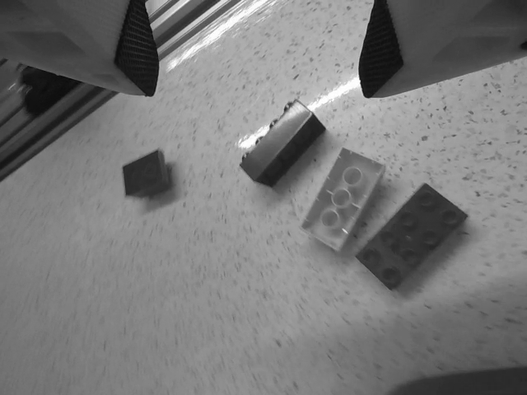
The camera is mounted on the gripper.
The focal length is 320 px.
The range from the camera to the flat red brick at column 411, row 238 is 19.4 cm.
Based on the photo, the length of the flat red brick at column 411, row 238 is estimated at 6.3 cm.
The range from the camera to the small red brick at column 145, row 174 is 29.0 cm.
